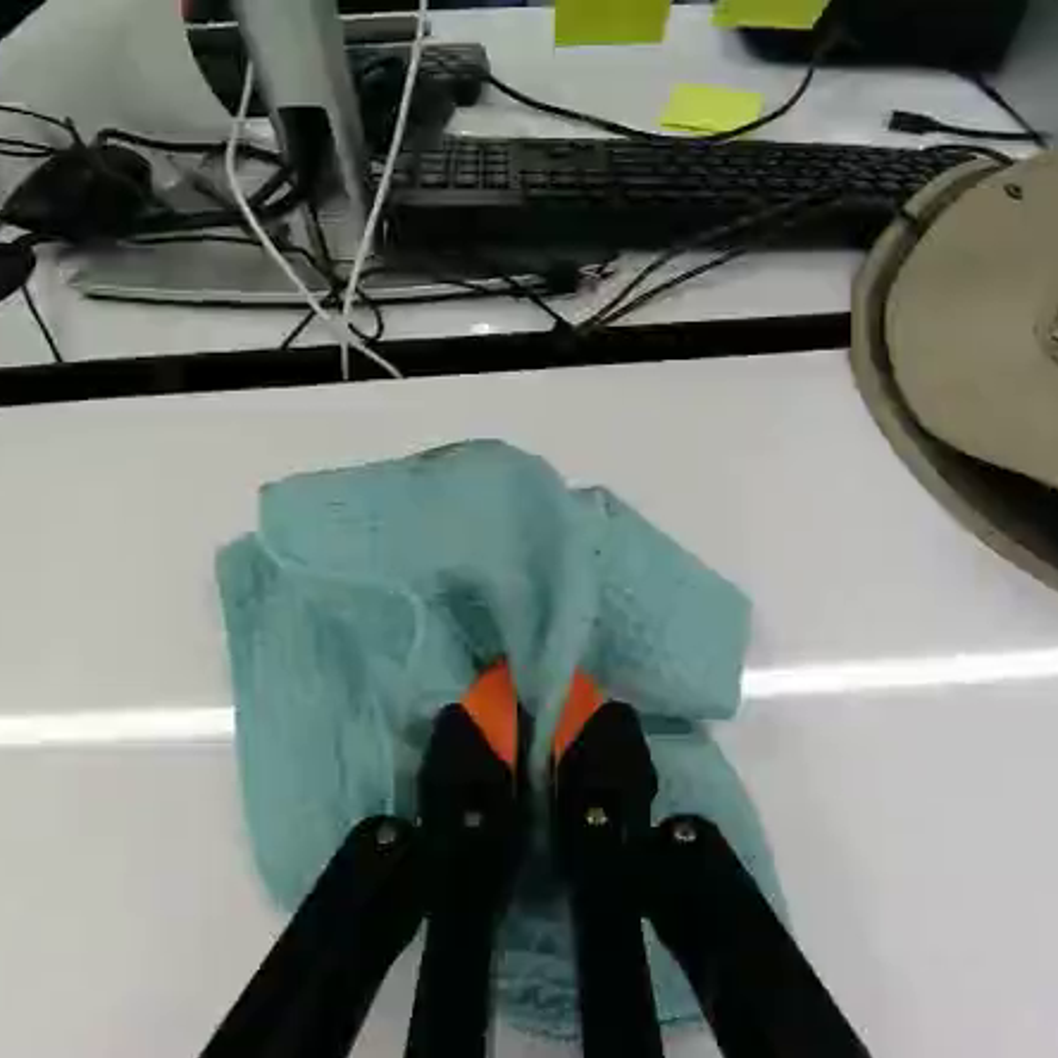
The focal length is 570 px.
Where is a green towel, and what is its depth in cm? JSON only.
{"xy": [382, 580], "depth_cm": 18.4}
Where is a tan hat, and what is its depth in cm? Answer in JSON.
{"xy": [1049, 365], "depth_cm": 28.7}
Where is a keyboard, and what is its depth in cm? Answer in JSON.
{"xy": [468, 194], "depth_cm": 34.5}
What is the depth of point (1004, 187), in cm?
34.1
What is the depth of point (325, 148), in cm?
30.0
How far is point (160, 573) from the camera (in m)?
0.25
